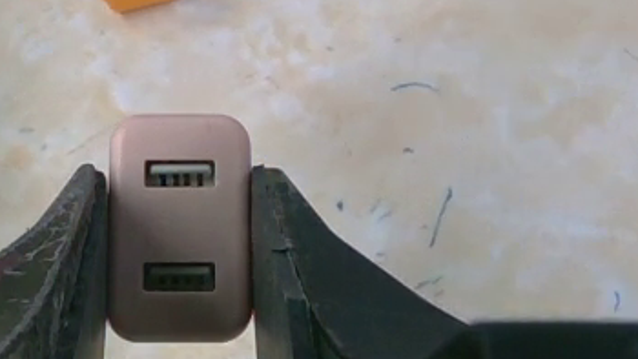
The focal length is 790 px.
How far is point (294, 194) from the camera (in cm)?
12.4
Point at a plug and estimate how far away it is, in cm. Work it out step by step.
Pixel: (177, 184)
Edge pixels: (179, 115), (179, 339)
Size in pixels = 339 − 115 = 224 px
Actual size ≈ 3.8 cm
Distance = focal length × actual size ÷ size in pixels = 790 × 3.8 ÷ 224 = 13.4 cm
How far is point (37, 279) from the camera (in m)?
0.088
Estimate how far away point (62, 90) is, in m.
0.371
